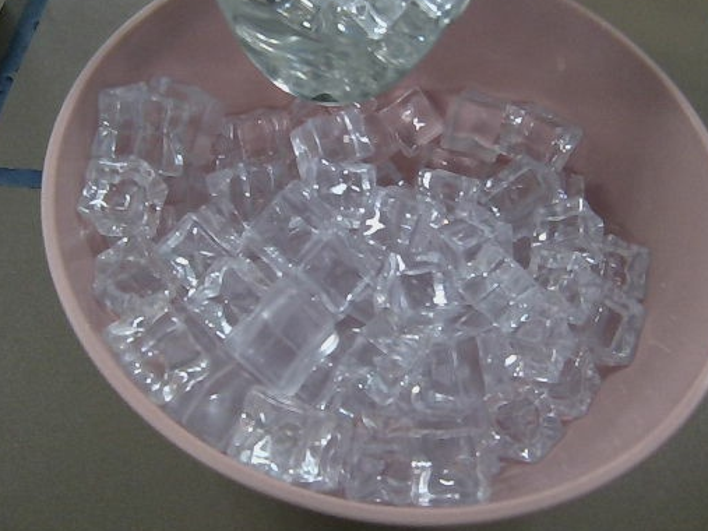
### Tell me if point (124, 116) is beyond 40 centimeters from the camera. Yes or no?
no

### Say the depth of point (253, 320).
19.8 centimeters

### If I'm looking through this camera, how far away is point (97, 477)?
23.2 centimeters

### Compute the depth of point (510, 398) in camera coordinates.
20.5 centimeters

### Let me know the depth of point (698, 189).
21.1 centimeters

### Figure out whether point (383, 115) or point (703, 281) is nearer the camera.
point (703, 281)

